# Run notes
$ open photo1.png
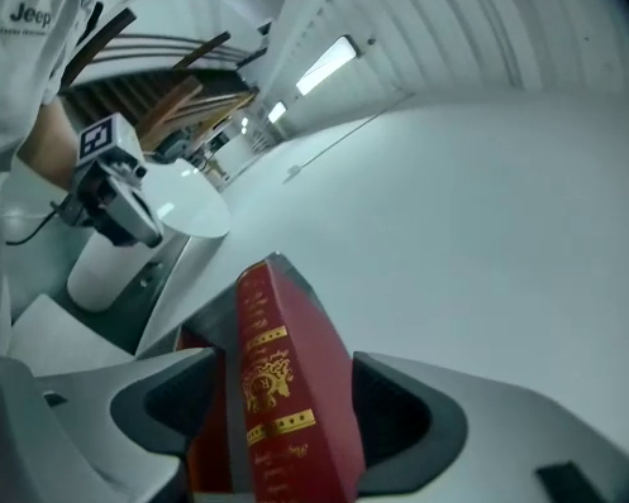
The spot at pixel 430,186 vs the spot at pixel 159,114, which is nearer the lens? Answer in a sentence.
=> Comparing how far the spot at pixel 430,186 and the spot at pixel 159,114 are from the camera, the nearer is the spot at pixel 430,186.
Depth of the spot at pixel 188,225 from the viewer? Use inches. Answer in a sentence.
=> The range from the camera to the spot at pixel 188,225 is 27.0 in.
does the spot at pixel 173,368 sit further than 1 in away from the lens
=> yes
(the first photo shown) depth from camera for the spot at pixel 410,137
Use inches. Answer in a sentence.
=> The distance between the camera and the spot at pixel 410,137 comes out to 29.3 in.
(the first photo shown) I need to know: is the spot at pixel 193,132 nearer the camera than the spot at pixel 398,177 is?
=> no
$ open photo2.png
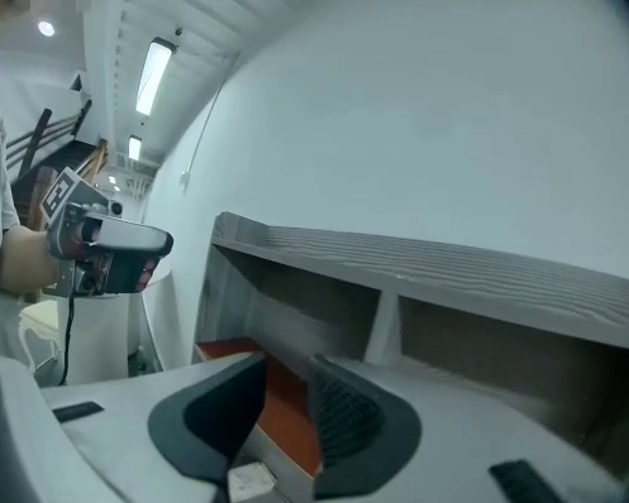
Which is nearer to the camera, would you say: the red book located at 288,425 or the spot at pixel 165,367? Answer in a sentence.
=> Out of the red book located at 288,425 and the spot at pixel 165,367, closest to the camera is the red book located at 288,425.
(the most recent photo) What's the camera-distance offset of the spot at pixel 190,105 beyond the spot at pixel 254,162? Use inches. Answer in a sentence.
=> Taking the spot at pixel 254,162 as the reference, the spot at pixel 190,105 is farther away by 45.7 in.
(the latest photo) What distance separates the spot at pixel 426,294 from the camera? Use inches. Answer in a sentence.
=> In camera coordinates, the spot at pixel 426,294 has a depth of 4.6 in.
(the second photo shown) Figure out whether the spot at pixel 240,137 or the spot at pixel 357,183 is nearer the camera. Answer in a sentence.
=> From the camera's viewpoint, the closer of the spot at pixel 357,183 and the spot at pixel 240,137 is the spot at pixel 357,183.
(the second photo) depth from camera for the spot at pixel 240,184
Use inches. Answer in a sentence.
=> The spot at pixel 240,184 lies at roughly 22.3 in from the camera.
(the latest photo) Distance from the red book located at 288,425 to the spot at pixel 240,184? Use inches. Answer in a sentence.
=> The real-world distance between the spot at pixel 240,184 and the red book located at 288,425 is approximately 24.2 in.
